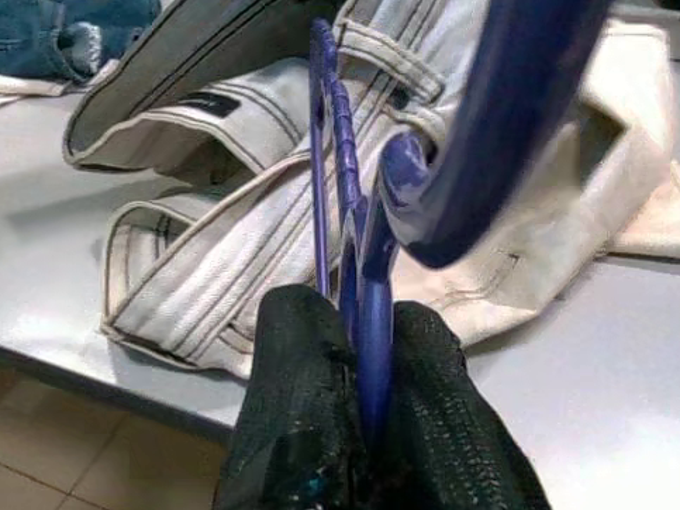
**Question:** Please report the distance between the lens and the spot at pixel <397, 41>. Measure in meters.
**Answer:** 0.235 m

**Question:** Along the viewing direction, how far away is the spot at pixel <265, 385>? Measure in meters.
**Answer:** 0.068 m

**Question:** Okay, the spot at pixel <669, 227> versus the spot at pixel <608, 324>: which one's closer to the camera?
**Answer:** the spot at pixel <608, 324>

